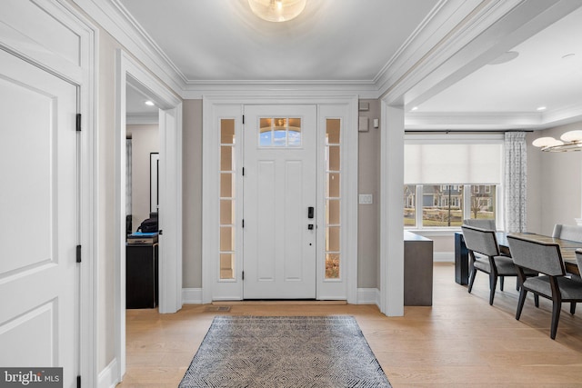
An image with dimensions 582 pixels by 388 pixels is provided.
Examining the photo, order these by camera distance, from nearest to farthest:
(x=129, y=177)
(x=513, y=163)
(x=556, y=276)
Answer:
(x=556, y=276) → (x=129, y=177) → (x=513, y=163)

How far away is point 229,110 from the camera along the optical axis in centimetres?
369

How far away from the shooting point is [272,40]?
101 inches

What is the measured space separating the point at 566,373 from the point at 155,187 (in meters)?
4.95

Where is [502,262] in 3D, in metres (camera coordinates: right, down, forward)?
(2.61, 0.84, 3.87)

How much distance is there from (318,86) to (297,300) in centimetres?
253

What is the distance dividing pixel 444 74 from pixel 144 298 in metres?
3.69

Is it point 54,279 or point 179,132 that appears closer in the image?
point 54,279

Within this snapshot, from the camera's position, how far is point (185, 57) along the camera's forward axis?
9.64 ft

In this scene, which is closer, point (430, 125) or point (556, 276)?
point (556, 276)

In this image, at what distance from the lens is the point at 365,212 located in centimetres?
369

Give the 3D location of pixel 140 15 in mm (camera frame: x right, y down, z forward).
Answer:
(-1067, -1264, 2221)

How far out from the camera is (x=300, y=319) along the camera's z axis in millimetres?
3215

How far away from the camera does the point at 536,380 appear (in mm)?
2213

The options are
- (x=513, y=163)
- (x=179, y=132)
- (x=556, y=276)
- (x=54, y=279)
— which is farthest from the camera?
(x=513, y=163)

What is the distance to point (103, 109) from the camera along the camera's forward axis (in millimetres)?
2041

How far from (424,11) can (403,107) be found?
1288mm

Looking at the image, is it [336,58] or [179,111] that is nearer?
[336,58]

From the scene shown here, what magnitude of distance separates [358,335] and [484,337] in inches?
45.0

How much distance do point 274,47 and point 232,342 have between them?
8.49ft

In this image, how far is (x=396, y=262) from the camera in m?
3.36

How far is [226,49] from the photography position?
2.76 m

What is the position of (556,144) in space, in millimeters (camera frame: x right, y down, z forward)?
(3340, -617, 3934)
